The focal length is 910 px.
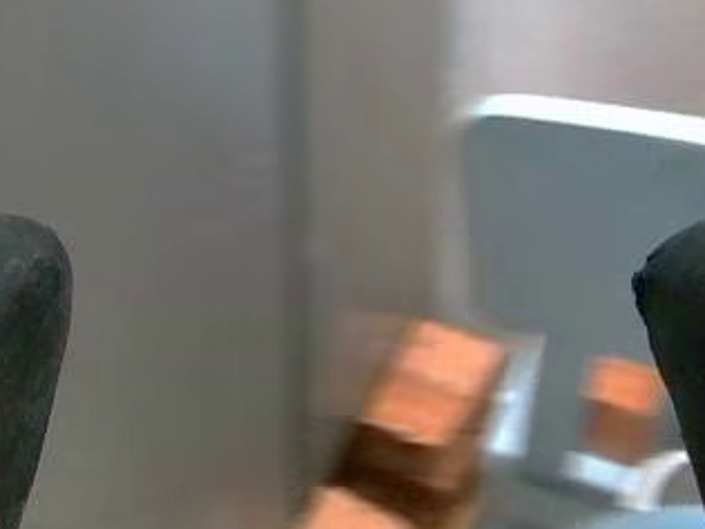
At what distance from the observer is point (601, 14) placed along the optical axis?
2.947ft

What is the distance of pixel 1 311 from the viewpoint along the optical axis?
0.249 ft

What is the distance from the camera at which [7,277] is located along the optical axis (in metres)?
0.080

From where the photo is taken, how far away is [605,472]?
0.770 meters

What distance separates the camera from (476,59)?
3.170ft

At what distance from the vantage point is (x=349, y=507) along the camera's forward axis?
0.879 meters

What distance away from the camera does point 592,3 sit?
2.944ft
